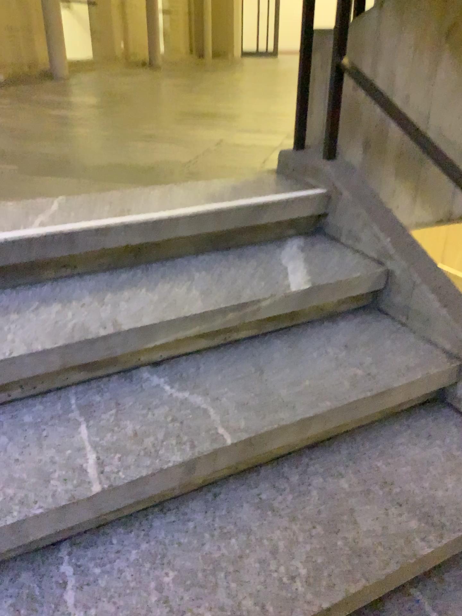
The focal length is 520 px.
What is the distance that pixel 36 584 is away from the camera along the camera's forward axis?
993mm

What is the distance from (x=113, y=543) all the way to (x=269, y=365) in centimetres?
57

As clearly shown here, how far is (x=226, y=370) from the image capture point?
1.36 m

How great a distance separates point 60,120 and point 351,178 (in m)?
2.14

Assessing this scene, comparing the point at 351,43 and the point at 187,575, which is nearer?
the point at 187,575

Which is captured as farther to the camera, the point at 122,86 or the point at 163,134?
the point at 122,86

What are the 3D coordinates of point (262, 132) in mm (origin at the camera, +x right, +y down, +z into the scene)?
(177, -927, 2826)

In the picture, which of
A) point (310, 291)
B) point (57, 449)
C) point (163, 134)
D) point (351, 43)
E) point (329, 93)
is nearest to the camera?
point (57, 449)

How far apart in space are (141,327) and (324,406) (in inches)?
19.3

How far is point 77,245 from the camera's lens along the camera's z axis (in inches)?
57.2

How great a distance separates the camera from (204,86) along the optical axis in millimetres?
4703

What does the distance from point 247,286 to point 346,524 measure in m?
0.67

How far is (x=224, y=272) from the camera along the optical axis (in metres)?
1.55

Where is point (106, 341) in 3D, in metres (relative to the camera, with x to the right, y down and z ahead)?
(-0.30, 0.10, 1.25)

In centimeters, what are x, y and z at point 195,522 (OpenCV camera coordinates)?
(-8, 48, 112)

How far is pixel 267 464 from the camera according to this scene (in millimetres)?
1268

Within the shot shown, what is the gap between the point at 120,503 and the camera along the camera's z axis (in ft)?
3.49

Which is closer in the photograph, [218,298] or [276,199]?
[218,298]

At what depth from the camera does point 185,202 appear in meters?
1.66

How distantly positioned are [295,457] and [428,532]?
335mm

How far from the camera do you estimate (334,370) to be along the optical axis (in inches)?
53.8

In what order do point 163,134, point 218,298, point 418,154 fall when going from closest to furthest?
point 218,298 → point 418,154 → point 163,134

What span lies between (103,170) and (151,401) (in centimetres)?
114
